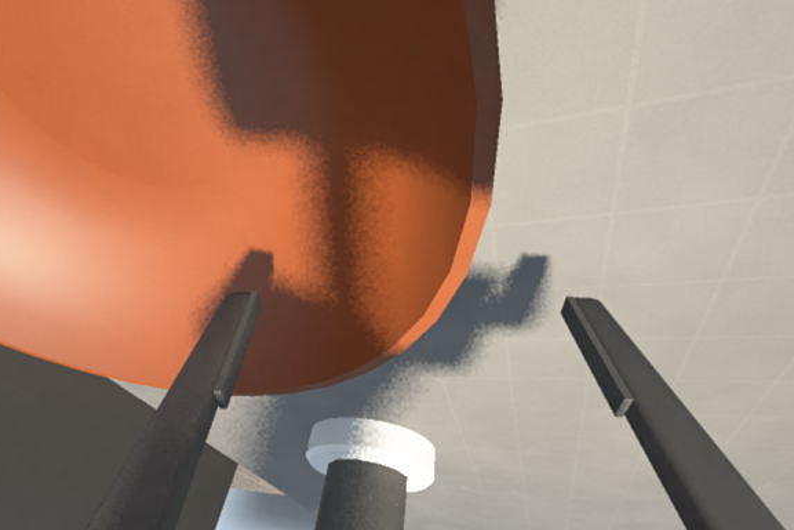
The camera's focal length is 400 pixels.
right shift needed to reach the bowl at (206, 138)? Yes or no?
no
Moving forward 6 centimeters along where it's aimed, does the hand stay short of the bowl? Yes or no?
no
Right or left: which way to slide the gripper toward the point at (269, 112)?
It's left for the point at (269, 112).
Tell me the along-axis distance from the gripper's tips to the point at (437, 487).
Around 9.0 centimeters to go.
How far is it, along the gripper's heading, from the fingertips to the point at (441, 442)?
Close to 6.8 centimeters.
Depth to the point at (269, 112), please.
Somewhere near 10.5 centimeters.
